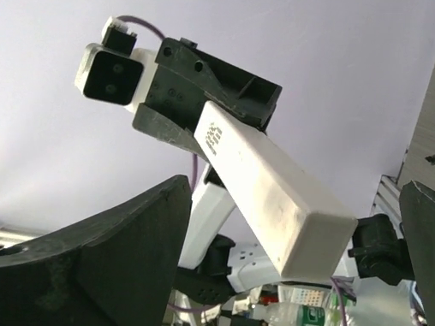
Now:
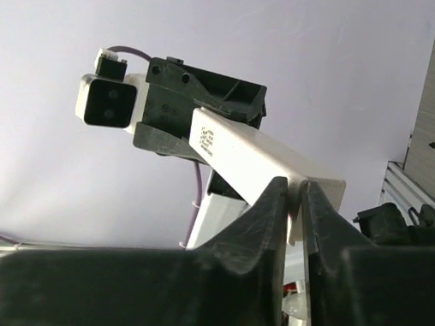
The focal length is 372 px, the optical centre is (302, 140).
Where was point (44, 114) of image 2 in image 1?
[38, 97]
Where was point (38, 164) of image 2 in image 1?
[27, 148]
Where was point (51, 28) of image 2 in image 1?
[56, 11]
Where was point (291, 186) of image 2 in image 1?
moved
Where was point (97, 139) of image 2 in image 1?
[93, 125]
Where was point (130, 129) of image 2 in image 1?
[131, 108]
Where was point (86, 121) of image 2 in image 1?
[86, 95]
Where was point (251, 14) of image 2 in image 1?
[257, 16]
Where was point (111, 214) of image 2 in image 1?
[97, 205]
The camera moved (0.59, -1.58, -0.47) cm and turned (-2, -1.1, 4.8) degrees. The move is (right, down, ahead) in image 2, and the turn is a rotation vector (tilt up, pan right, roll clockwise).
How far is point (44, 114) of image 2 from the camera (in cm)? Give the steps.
Same point in image 1: (38, 97)
Lens distortion: small
With the camera's turn undone = (38, 97) rotated by (2, 1.1, -4.8) degrees = (45, 106)
Disparity in y = 106 - 114 = -8 px, too small to triangulate
Depth by eye ≈ 75.7 cm
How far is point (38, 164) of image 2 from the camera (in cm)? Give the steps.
Same point in image 1: (27, 148)
Lens distortion: too large to triangulate
Depth by eye ≈ 78.0 cm
